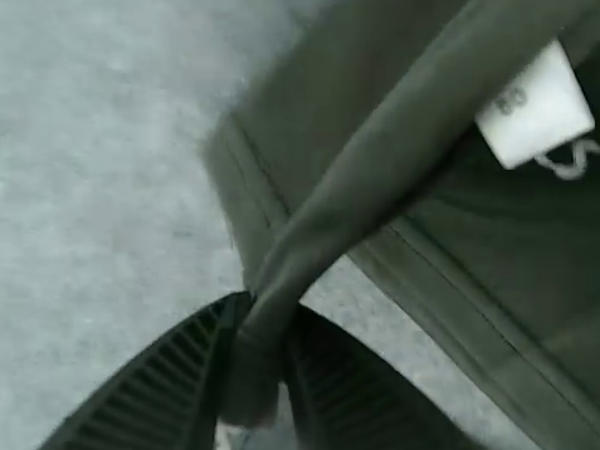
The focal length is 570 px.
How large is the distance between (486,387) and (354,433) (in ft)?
0.360

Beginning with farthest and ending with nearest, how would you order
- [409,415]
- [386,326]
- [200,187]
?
[200,187] → [386,326] → [409,415]

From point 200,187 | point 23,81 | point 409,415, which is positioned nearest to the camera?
point 409,415

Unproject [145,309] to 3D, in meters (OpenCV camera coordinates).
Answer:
(-0.065, 0.036, 0.240)

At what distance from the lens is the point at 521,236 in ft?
0.589

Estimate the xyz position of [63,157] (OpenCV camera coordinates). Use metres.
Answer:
(-0.103, -0.029, 0.245)

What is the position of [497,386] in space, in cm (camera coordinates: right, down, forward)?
(6.2, 5.1, 18.2)

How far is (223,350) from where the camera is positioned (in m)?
0.116

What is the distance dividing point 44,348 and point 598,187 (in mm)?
239

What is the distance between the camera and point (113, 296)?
24.6 centimetres

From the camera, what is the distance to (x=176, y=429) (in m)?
0.089

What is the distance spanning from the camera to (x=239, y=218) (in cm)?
20.4

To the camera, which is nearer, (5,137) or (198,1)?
(198,1)

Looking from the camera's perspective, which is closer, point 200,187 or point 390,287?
point 390,287

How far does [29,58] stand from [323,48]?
13.8 cm

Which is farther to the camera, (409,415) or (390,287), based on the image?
(390,287)

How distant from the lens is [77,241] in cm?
24.9

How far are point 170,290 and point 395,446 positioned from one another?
16.4 cm

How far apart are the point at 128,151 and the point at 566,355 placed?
0.176m

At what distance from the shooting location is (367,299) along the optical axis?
0.199m

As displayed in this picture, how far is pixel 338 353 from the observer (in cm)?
11.1

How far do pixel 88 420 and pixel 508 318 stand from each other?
0.137 m

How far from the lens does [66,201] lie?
248mm
